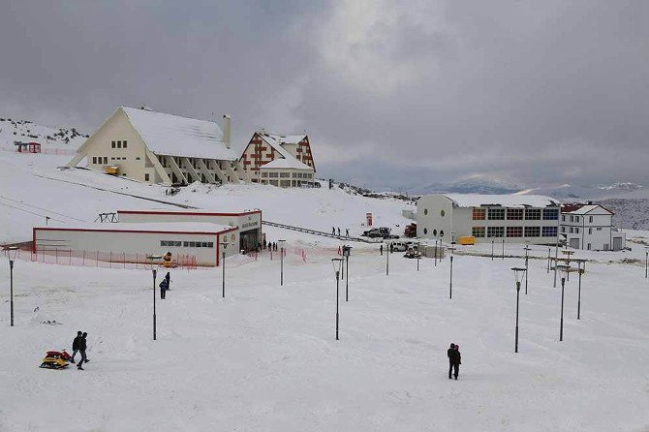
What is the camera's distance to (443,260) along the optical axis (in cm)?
5512

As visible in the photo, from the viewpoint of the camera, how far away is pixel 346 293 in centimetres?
3519

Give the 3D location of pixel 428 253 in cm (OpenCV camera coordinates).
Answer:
(1072, 384, 5794)

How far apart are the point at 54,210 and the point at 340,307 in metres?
47.1

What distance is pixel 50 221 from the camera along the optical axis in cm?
6097

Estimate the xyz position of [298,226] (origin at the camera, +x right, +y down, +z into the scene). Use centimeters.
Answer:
(-343, 136, 7519)

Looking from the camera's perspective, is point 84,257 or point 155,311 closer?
point 155,311

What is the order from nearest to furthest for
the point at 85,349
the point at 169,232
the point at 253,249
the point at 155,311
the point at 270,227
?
1. the point at 85,349
2. the point at 155,311
3. the point at 169,232
4. the point at 253,249
5. the point at 270,227

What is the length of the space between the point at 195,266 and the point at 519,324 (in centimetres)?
2754

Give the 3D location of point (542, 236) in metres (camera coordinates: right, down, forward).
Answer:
(28.97, 2.76, 74.62)

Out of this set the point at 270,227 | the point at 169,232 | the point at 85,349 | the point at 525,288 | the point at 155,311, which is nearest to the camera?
the point at 85,349

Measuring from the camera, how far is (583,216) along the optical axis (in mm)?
76438

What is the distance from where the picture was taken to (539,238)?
244 feet

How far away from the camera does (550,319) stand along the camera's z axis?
31.9 m

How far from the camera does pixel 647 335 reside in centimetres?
2942

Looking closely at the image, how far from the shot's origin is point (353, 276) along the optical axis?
1736 inches

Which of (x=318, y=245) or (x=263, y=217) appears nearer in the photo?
(x=318, y=245)

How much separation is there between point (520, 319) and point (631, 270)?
27122mm

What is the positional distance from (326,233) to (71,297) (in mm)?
39456

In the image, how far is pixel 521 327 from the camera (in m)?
29.7

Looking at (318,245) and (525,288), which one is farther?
(318,245)

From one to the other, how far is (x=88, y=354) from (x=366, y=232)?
5223 cm

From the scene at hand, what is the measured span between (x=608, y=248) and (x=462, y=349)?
61.4 metres
